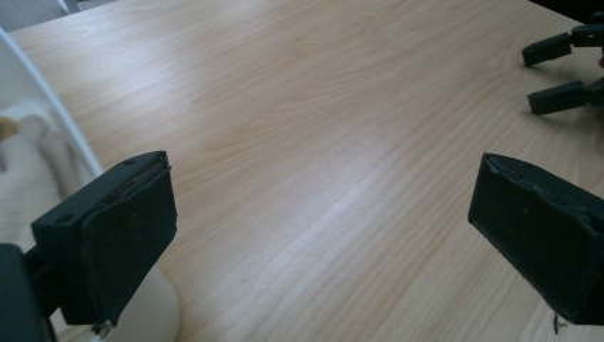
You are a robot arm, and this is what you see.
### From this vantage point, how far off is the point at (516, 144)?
28.3 cm

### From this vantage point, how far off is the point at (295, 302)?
19.3 cm

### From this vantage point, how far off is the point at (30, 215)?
16.9 cm

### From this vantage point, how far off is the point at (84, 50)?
31.7 cm

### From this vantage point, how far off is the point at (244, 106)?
28.8 cm

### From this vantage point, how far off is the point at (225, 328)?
18.2 cm

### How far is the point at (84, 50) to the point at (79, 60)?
1.6 cm

